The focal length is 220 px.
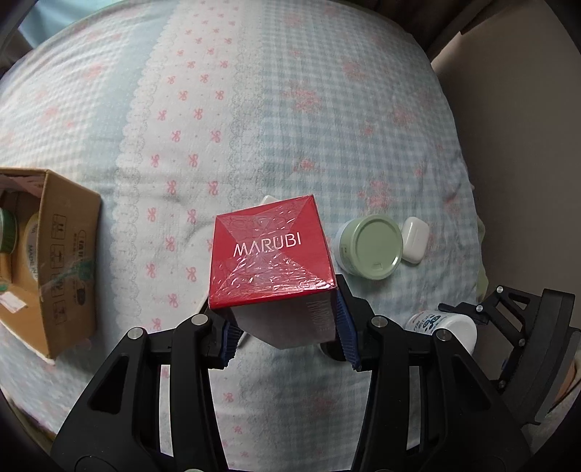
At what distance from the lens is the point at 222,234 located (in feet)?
0.28

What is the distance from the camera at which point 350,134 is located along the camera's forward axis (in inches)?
10.70

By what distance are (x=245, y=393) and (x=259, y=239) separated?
0.756 ft

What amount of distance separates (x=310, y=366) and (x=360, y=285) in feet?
0.37

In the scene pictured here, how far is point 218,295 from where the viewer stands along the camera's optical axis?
0.225ft

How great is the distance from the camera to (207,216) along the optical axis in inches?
8.76

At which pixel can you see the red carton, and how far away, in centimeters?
(271,251), 7.6 centimeters

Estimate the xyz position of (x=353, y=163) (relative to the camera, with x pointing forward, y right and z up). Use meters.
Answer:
(0.267, 0.078, 0.074)

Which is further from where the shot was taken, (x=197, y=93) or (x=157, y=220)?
(x=197, y=93)

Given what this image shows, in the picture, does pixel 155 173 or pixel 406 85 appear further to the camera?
pixel 406 85

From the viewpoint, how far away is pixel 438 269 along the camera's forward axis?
0.28m

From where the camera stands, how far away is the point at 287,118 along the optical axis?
0.836ft

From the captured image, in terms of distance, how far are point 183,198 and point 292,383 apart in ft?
0.80

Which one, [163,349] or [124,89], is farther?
[124,89]

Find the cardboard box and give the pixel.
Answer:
(69,254)

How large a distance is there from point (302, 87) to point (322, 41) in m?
0.14

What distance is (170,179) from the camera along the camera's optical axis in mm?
216

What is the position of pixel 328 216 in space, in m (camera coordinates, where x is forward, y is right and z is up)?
(0.252, 0.042, 0.006)

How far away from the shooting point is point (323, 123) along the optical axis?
265mm
